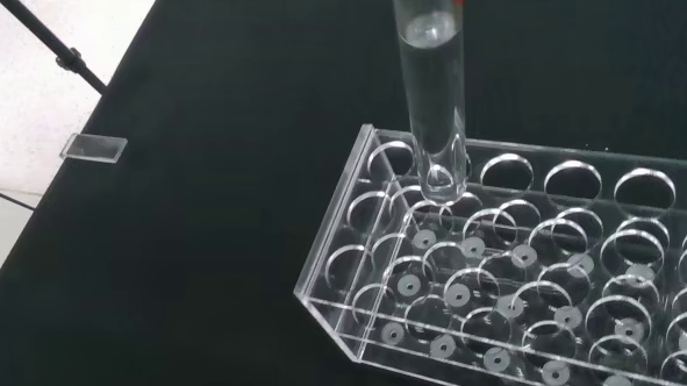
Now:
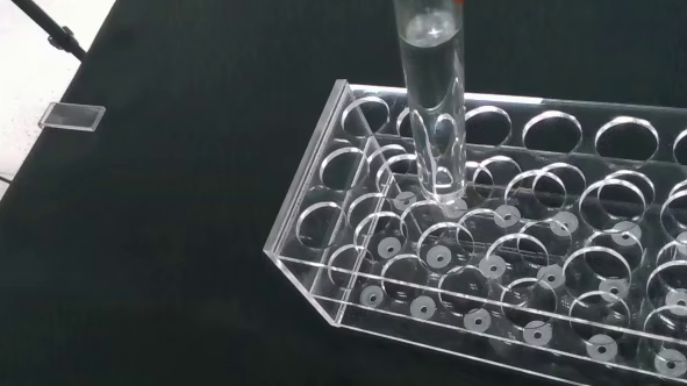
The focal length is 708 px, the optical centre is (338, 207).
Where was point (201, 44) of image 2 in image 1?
[221, 79]
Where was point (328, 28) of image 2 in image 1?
[346, 67]
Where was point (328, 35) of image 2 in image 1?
[346, 74]
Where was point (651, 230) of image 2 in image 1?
[665, 276]
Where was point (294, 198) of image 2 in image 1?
[323, 241]
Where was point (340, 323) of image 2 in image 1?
[360, 359]
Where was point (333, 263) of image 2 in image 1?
[357, 303]
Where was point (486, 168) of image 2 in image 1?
[506, 211]
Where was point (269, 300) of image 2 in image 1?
[290, 335]
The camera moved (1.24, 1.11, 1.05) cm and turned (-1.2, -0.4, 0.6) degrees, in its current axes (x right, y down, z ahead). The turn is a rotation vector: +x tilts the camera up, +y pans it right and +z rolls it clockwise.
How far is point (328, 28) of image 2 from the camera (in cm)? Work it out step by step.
Same point in image 1: (346, 67)
Lens distortion: small
Corrected for the turn = (346, 67) rotated by (1.2, 0.4, -0.6) degrees = (349, 51)
Disparity in y = 51 − 28 = 23 px
Pixels from centre = 51 − 207 = -156 px
Depth = (focal length × move down − pixels from centre × move ahead) / disparity = (708 × 1.11 − (-156) × 1.05) / 23 = (785.88 − (-163.8)) / 23 = 949.68 / 23 = 41.3 cm
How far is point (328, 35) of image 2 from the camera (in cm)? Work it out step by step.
Same point in image 1: (346, 74)
Lens distortion: small
Corrected for the turn = (346, 74) rotated by (1.2, 0.4, -0.6) degrees = (350, 58)
Disparity in y = 58 − 35 = 23 px
Pixels from centre = 58 − 207 = -149 px
Depth = (focal length × move down − pixels from centre × move ahead) / disparity = (708 × 1.11 − (-149) × 1.05) / 23 = (785.88 − (-156.45)) / 23 = 942.33 / 23 = 41.0 cm
